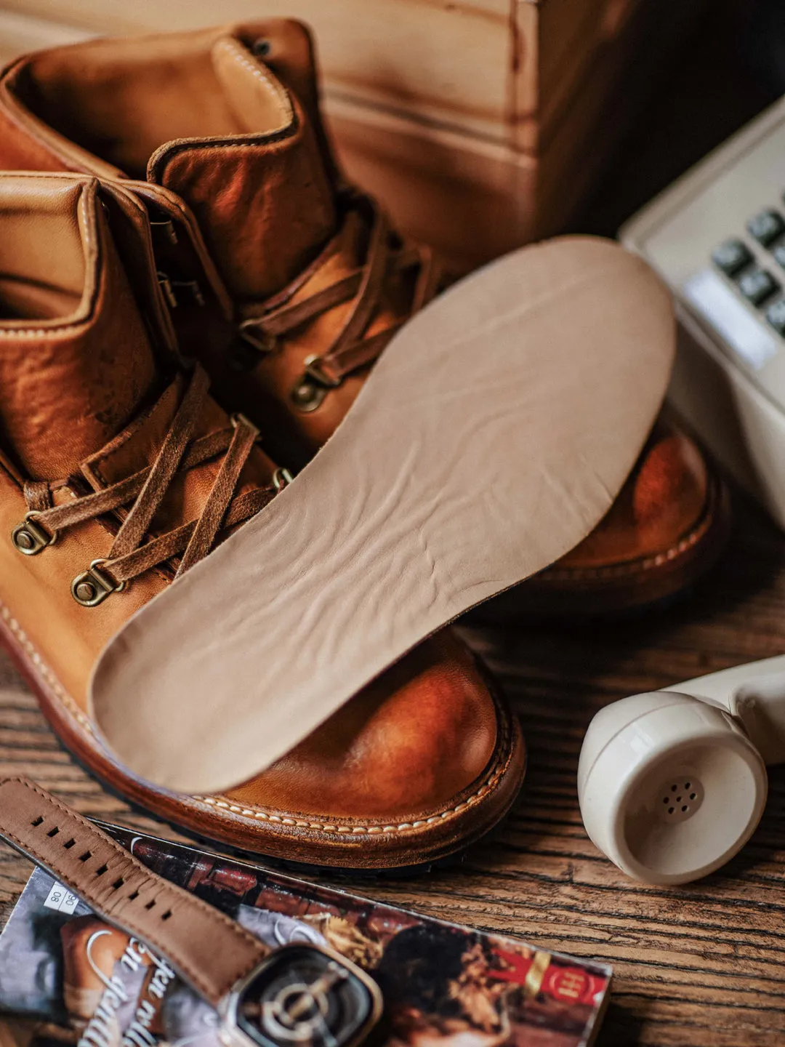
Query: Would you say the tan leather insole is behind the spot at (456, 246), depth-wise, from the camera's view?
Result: no
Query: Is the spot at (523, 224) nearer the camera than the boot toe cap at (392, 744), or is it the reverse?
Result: The boot toe cap at (392, 744).
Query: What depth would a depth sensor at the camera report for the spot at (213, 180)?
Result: Close to 55.0 centimeters.
